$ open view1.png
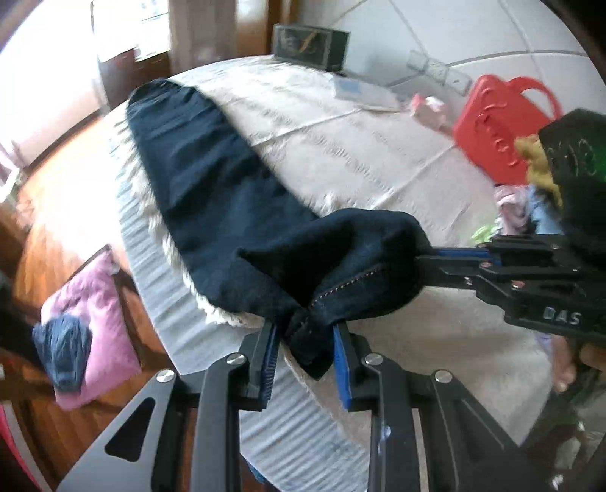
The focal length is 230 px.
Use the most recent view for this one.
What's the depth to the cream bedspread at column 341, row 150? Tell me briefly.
Roughly 35.8cm.
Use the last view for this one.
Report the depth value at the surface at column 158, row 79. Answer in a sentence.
It's 49.5cm away.
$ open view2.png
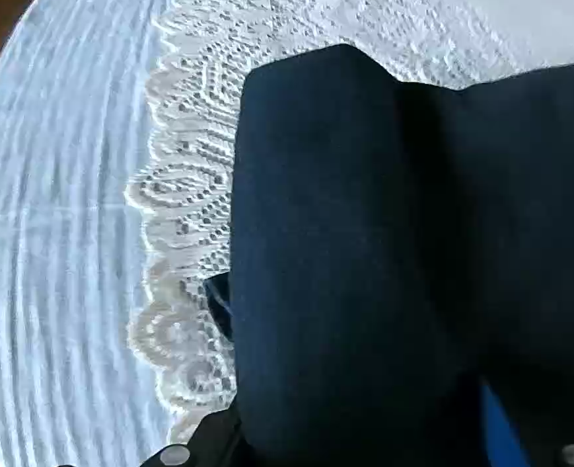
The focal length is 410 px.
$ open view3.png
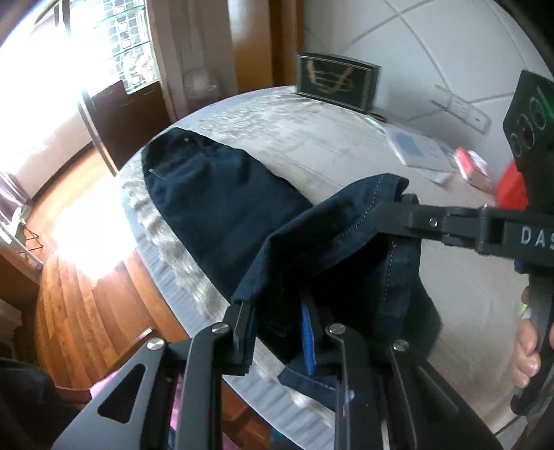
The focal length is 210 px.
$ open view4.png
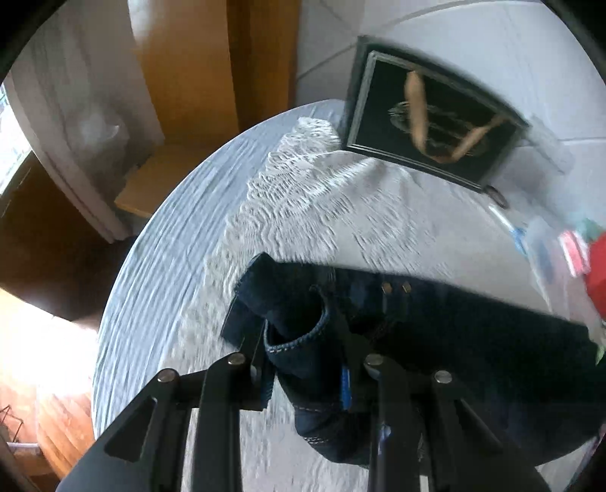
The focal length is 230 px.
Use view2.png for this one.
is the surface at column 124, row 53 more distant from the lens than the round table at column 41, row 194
yes
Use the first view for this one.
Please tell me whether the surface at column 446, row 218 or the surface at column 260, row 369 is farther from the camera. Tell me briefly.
The surface at column 446, row 218.
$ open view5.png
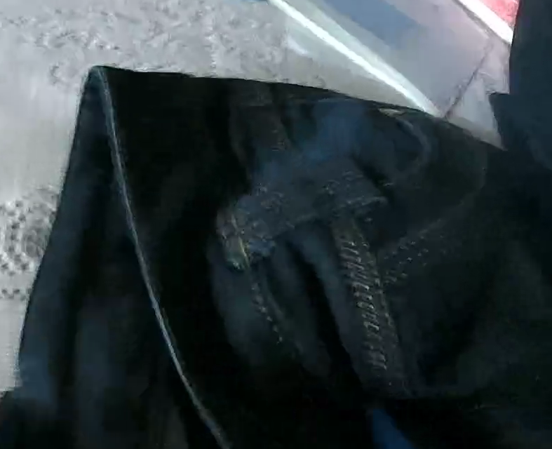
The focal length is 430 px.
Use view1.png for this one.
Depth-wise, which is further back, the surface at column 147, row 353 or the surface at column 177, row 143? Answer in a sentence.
The surface at column 147, row 353 sits farther back.
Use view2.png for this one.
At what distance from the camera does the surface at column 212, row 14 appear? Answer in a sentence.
That's 23.1cm.
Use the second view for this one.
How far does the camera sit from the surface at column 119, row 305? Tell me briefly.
Around 15.4cm.
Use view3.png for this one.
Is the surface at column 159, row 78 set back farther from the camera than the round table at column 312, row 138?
yes
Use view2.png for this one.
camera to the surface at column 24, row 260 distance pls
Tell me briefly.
16.0cm, roughly.
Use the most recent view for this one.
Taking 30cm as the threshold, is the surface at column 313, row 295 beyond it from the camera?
no
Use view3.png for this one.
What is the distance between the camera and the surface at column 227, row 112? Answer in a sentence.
I'd say 62.6cm.
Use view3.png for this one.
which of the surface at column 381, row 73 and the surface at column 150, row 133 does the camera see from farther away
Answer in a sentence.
The surface at column 150, row 133 is more distant.
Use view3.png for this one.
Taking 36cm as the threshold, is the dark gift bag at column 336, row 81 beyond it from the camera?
yes
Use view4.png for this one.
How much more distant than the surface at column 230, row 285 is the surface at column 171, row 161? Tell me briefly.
Looks like 34.8cm.
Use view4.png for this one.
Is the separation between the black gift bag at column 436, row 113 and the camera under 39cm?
yes
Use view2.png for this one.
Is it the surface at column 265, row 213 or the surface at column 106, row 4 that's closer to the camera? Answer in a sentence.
It's the surface at column 265, row 213.
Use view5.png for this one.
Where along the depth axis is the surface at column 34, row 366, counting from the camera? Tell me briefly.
About 9.6cm.
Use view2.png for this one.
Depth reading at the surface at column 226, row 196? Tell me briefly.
Approximately 17.6cm.
